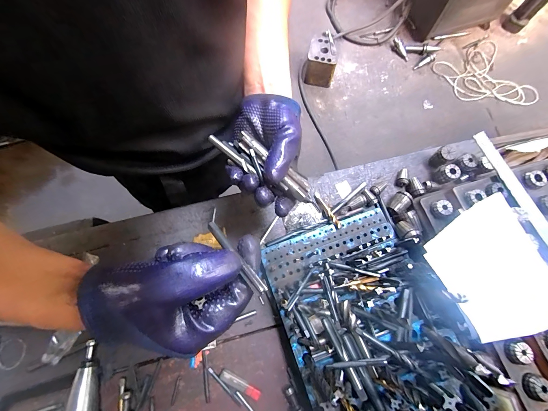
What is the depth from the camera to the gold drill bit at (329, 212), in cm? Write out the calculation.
Opposite edges: (314, 193), (340, 228)
Real size across the view ≈ 7.9 cm
Size in the image = √((340 - 314)² + (228 - 193)²) = 44 px
Focal length ≈ 250 px
Distance from the camera = focal length · real size / size in the image = 250 · 7.9 / 44 = 44.9 cm
